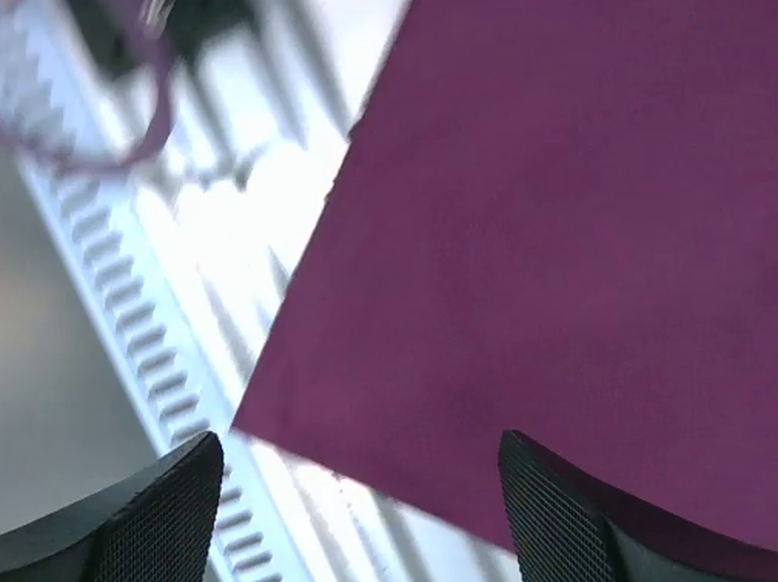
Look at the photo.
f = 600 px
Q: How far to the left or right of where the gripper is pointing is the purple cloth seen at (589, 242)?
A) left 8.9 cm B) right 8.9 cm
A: B)
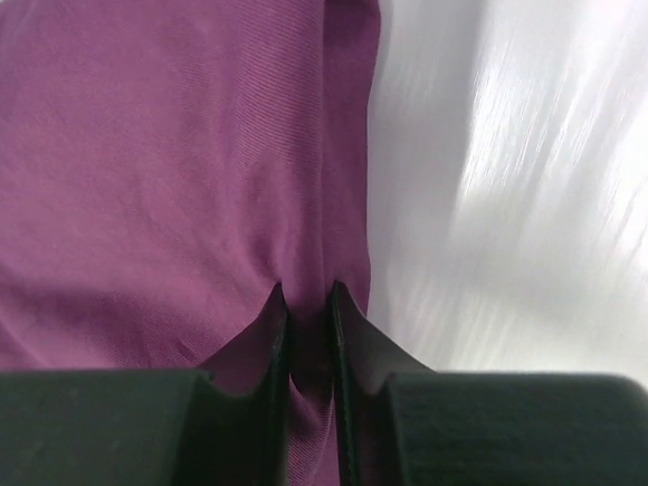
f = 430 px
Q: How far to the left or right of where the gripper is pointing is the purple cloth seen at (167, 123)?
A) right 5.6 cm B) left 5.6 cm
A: B)
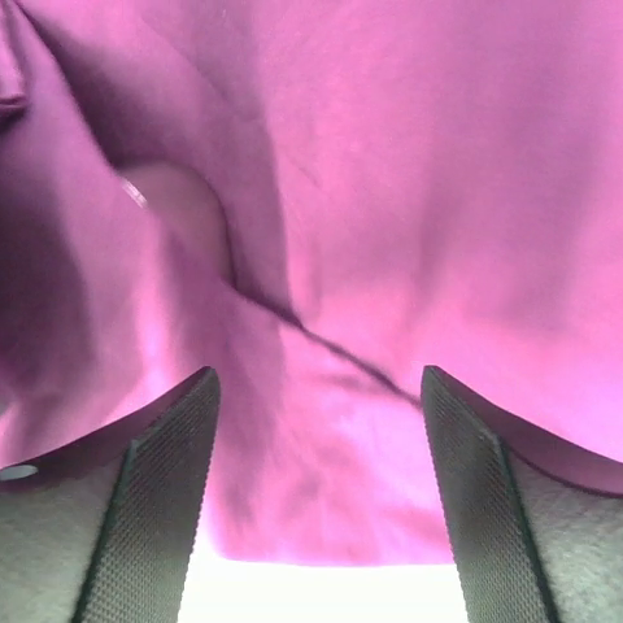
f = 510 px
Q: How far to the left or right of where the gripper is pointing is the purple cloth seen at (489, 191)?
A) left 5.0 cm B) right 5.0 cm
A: B)
